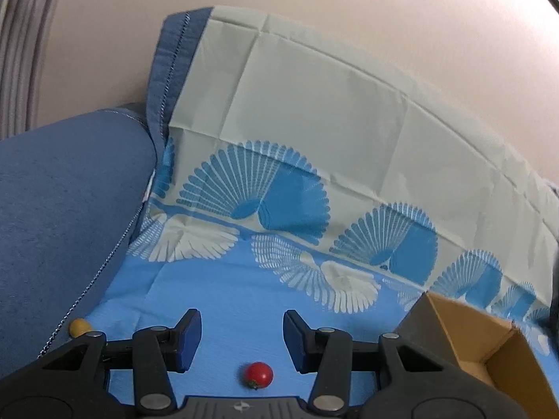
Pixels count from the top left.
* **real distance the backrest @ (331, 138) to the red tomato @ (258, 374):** 16 in
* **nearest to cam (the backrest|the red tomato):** the red tomato
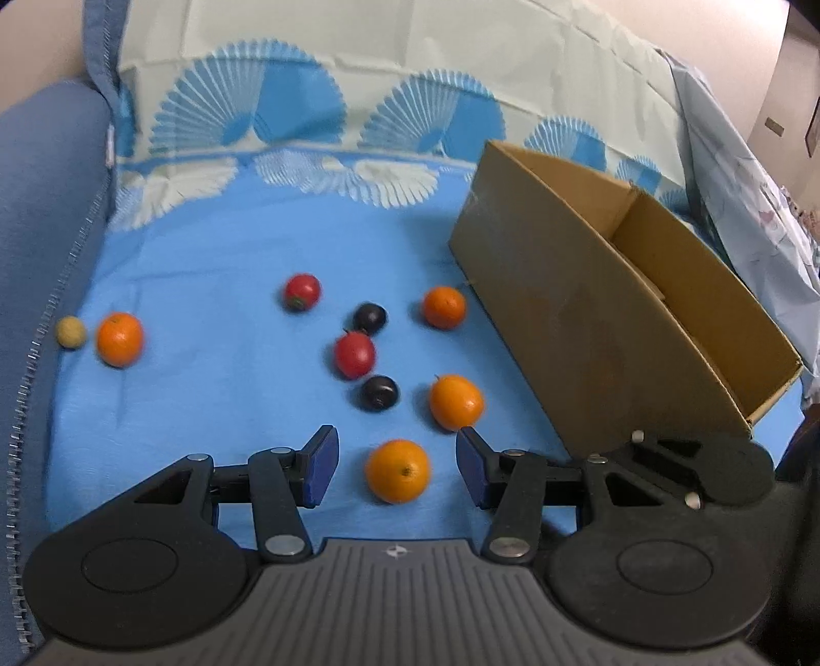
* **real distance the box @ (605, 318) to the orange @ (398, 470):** 7 in
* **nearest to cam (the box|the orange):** the orange
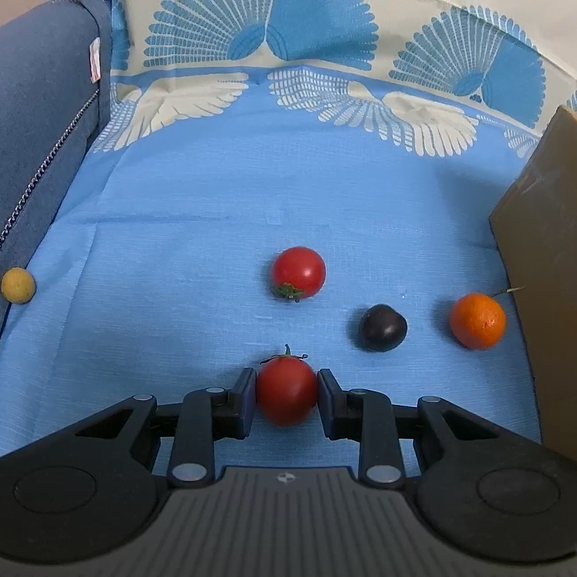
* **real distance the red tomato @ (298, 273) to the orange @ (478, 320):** 5 in
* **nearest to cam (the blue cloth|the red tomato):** the red tomato
